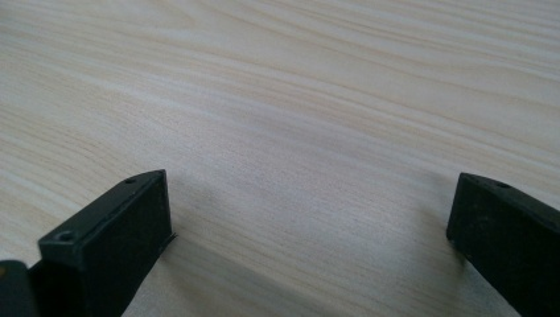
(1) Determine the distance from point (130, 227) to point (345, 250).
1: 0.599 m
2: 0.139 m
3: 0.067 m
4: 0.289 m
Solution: 3
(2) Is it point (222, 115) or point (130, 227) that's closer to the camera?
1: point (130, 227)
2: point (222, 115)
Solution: 1
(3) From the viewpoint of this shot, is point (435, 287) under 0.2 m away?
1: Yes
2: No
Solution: 1
